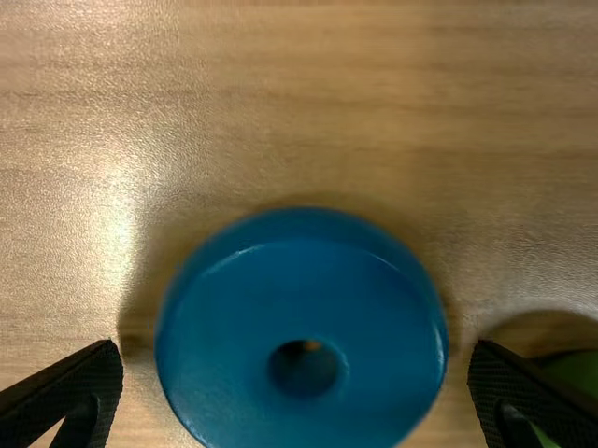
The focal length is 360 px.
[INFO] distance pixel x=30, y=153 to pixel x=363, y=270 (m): 0.080
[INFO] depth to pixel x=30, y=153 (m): 0.084
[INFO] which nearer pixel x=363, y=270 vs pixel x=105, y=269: pixel x=363, y=270
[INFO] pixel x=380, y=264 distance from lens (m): 0.072
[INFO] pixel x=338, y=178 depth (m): 0.086
